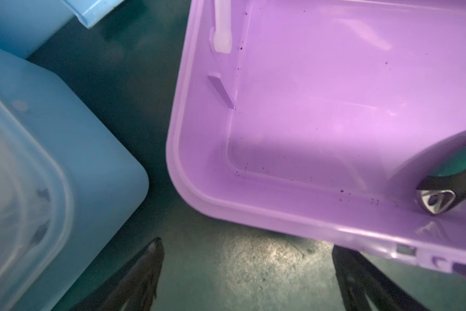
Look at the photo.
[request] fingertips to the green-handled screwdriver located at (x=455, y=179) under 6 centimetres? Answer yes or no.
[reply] no
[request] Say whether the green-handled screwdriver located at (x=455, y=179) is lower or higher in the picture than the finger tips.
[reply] higher
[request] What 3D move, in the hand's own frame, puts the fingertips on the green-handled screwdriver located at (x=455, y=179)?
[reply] right: 13.3 centimetres / up: 2.3 centimetres / forward: 3.0 centimetres
